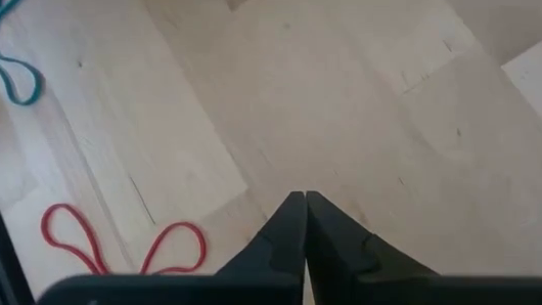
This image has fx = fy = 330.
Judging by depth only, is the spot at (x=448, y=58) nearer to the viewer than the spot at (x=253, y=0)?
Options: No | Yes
Yes
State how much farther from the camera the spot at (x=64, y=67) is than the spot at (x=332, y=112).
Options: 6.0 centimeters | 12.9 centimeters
6.0 centimeters
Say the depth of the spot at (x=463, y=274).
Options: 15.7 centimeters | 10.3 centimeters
15.7 centimeters
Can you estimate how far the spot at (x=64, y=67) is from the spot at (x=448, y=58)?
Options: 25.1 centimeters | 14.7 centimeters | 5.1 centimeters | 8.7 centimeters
25.1 centimeters
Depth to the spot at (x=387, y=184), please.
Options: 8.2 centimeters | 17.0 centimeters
17.0 centimeters
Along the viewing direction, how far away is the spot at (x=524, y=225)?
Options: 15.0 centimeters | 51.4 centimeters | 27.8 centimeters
15.0 centimeters
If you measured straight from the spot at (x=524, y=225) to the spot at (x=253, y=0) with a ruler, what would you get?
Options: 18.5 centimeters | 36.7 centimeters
18.5 centimeters
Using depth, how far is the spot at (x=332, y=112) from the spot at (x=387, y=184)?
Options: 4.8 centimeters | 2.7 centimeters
4.8 centimeters
